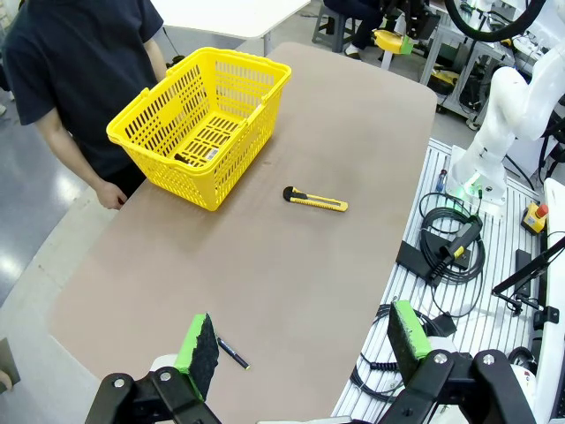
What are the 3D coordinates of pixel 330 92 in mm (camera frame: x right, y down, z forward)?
(149, -372, 913)

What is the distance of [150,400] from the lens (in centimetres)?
8.5

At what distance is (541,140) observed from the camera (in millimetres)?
1597

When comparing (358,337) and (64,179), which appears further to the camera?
(64,179)

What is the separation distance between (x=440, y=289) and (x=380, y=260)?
25.7 centimetres

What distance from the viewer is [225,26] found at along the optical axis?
117.1 centimetres

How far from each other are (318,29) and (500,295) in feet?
9.00

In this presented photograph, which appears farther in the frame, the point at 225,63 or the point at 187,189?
the point at 225,63

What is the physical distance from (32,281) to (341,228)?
70.43 inches

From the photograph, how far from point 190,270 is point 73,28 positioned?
60.8 cm

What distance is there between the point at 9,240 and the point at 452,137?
319.7 cm

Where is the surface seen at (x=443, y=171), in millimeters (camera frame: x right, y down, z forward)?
(528, -142, 945)

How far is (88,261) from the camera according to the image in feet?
2.01

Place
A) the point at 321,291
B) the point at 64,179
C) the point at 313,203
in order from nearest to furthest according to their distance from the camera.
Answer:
the point at 321,291, the point at 313,203, the point at 64,179

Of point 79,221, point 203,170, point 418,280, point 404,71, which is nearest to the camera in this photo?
point 203,170

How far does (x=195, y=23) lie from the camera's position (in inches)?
47.31

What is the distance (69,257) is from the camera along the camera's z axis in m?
1.53

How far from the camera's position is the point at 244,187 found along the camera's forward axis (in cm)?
71.8

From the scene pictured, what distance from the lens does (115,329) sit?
1.767 feet

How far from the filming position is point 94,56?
0.60 metres

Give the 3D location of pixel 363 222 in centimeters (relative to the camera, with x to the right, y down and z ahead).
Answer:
(17.8, 1.5, 68.1)

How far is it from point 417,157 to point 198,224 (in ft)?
1.90

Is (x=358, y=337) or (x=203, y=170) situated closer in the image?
(x=203, y=170)
